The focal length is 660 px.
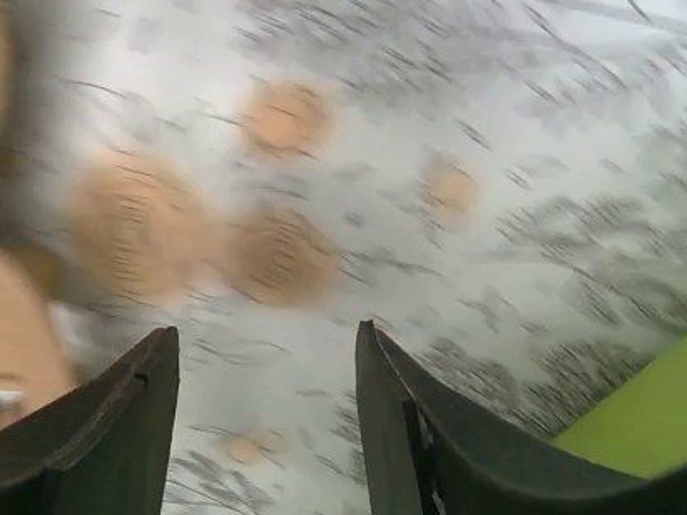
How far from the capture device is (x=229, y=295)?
0.618 ft

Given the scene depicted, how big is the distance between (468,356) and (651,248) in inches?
2.12

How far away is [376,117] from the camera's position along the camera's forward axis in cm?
16.5

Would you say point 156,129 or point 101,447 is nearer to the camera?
point 101,447

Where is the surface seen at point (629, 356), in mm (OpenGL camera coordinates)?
(76, -27, -183)

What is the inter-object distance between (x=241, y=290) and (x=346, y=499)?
3.09 inches

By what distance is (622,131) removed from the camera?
161 millimetres

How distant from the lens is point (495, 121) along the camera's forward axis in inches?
6.42

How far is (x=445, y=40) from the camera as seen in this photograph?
15.7cm

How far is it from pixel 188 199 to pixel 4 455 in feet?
0.364

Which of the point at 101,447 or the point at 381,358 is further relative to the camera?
the point at 381,358

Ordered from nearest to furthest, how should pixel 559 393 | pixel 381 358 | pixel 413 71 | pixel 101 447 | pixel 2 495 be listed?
pixel 2 495
pixel 101 447
pixel 381 358
pixel 413 71
pixel 559 393

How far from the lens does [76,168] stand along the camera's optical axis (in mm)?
178

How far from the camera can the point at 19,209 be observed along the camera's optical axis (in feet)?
0.604

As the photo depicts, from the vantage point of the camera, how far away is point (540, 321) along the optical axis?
18.2cm

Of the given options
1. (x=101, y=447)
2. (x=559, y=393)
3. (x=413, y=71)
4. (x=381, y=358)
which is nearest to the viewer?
(x=101, y=447)

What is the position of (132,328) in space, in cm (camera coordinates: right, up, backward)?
(-6.5, -2.2, -19.6)

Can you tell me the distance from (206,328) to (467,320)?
0.246 feet

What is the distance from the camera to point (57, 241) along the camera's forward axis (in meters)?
0.187

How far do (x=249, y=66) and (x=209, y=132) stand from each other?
0.068ft

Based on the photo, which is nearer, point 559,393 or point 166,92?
point 166,92

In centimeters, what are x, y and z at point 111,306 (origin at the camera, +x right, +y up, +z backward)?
(-7.1, -1.5, -19.4)
